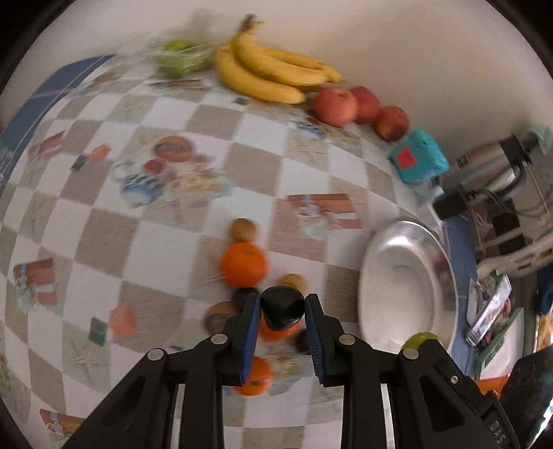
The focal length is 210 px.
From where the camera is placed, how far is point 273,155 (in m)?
0.25

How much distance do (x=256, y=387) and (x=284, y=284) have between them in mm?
95

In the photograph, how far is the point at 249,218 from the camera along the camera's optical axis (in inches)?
8.47

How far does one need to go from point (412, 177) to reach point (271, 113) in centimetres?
26.7

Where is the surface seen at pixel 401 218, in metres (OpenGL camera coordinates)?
(0.161, 0.033, -0.249)

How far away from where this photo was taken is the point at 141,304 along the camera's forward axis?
15.6 centimetres

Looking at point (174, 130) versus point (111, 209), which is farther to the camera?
point (174, 130)

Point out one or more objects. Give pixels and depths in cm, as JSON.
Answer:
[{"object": "checkered tablecloth", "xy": [242, 162], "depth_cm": 23.1}]

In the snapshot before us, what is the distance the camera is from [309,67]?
262mm

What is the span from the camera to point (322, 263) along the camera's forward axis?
0.23 metres

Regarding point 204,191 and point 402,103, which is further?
point 402,103

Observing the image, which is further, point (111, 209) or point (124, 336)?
point (111, 209)

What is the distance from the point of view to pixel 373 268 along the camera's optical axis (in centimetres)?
24.7

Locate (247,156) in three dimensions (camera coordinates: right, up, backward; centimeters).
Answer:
(-3.9, 10.4, -23.6)

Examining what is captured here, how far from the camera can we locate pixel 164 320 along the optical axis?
15.9 cm

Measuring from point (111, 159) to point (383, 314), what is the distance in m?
0.39

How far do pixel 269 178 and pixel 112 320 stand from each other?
0.23m

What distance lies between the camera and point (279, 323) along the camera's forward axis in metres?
0.12
